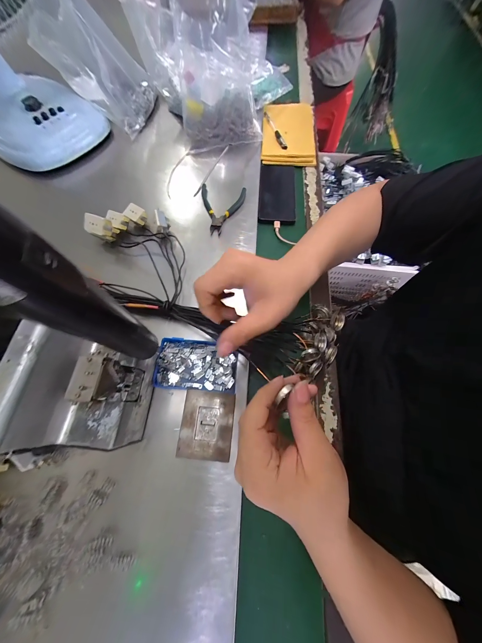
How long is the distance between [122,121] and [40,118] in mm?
153

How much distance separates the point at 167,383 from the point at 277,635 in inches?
31.18

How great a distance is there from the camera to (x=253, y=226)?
42.3 centimetres

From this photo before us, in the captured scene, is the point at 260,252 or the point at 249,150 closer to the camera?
the point at 260,252

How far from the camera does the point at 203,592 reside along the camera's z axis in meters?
0.24

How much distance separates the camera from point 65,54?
448mm

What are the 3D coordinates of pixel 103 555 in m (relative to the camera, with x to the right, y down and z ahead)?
(-0.152, 0.259, 0.242)

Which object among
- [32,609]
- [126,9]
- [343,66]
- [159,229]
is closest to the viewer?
[32,609]

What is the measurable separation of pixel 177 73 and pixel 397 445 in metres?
0.85

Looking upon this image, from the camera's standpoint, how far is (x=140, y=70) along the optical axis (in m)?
0.51

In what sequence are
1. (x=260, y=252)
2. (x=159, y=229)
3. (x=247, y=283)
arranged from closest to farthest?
(x=247, y=283), (x=159, y=229), (x=260, y=252)

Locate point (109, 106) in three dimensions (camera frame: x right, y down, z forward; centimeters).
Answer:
(-29.2, -47.8, 48.7)

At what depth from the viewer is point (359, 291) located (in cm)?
114.1

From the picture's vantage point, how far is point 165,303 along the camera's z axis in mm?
335

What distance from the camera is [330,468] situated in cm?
15.5

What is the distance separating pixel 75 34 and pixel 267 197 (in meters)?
0.47

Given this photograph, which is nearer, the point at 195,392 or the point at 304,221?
the point at 195,392

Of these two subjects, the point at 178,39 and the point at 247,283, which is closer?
the point at 247,283

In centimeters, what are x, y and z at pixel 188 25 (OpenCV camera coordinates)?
(-11.7, -65.4, 48.5)

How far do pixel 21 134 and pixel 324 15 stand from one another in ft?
3.54

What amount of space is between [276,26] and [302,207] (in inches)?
28.26

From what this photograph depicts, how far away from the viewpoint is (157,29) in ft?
1.81

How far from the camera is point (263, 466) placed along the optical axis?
0.489ft
